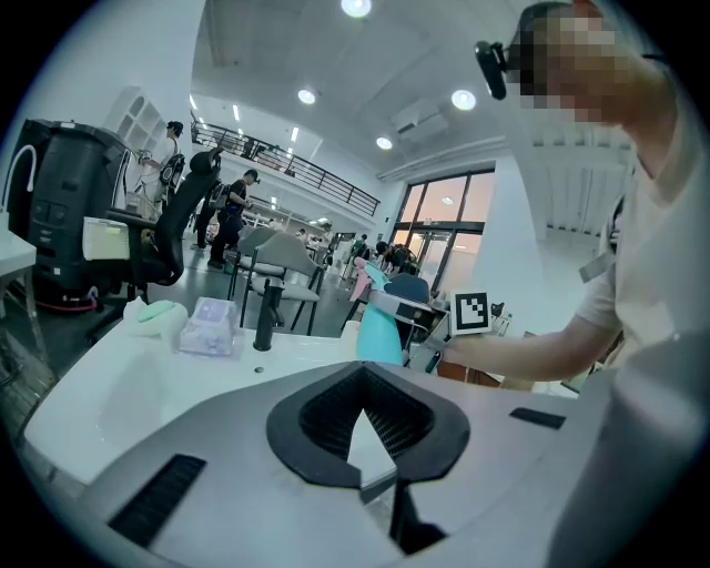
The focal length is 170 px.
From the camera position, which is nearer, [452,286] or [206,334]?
[206,334]

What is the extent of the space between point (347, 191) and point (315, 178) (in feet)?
4.29

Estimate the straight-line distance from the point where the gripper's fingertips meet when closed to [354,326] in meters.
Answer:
0.41

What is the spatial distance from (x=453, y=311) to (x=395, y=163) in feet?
24.22

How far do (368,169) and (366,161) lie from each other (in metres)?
0.33

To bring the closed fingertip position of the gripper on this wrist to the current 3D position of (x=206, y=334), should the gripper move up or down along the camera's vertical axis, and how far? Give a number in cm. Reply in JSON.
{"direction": "down", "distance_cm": 5.0}

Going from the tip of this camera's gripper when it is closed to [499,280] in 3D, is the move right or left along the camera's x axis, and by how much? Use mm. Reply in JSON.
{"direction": "right", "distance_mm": 2748}

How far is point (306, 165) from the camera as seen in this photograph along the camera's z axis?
17.107 feet

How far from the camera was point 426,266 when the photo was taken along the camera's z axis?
4.66 meters

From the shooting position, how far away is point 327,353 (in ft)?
1.53

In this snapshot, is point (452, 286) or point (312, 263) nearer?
point (312, 263)

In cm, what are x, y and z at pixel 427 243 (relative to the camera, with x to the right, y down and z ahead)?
(208.1, -112.7, 476.7)

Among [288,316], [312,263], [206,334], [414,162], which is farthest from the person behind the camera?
[414,162]

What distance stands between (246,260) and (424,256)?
4572 millimetres

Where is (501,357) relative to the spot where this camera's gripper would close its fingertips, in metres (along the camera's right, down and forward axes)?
(0.204, 0.060, 0.080)

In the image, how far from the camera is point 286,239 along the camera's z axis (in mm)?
1235

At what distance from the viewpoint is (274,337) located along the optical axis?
1.406 feet

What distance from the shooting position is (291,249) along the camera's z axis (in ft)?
4.15

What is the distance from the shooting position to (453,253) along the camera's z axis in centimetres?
404.3

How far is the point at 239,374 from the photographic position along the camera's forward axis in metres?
0.28

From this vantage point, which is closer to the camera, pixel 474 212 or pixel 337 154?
pixel 474 212

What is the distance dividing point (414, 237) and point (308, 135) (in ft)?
18.14

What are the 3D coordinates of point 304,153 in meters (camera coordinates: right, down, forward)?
(-2.131, -5.059, 5.548)

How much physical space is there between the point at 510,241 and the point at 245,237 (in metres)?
4.23

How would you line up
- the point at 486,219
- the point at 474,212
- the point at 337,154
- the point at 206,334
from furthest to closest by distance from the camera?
the point at 337,154, the point at 474,212, the point at 486,219, the point at 206,334

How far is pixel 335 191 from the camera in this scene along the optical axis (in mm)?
5765

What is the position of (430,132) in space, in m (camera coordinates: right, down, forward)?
(2.149, -4.401, 3.762)
